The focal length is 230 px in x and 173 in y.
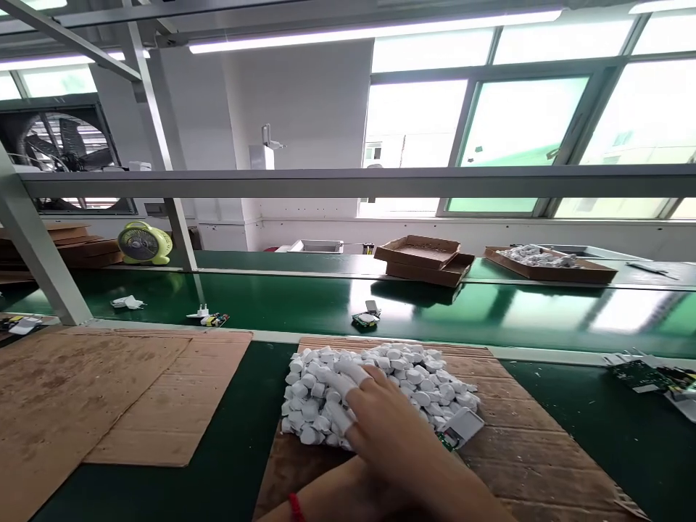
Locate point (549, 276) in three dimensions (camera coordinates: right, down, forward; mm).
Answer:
(752, 78, 1006)

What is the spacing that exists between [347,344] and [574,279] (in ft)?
3.288

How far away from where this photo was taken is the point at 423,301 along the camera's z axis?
0.950 metres

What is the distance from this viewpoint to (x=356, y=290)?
280.2 cm

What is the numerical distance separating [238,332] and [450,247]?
3.383 feet

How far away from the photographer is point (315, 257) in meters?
1.203

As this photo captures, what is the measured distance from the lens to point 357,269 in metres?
1.180

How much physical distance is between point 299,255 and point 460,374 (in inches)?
38.83

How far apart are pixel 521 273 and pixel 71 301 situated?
1.471 m

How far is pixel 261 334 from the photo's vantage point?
494 millimetres

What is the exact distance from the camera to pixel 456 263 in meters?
1.358

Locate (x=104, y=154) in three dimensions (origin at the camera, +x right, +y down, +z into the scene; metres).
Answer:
(-2.609, -1.525, 2.020)

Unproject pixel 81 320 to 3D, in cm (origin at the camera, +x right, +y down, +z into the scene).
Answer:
(-67.2, 20.1, 47.1)

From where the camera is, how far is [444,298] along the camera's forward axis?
0.898 metres

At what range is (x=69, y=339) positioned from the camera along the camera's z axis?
0.410 meters

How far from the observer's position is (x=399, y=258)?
0.915 metres
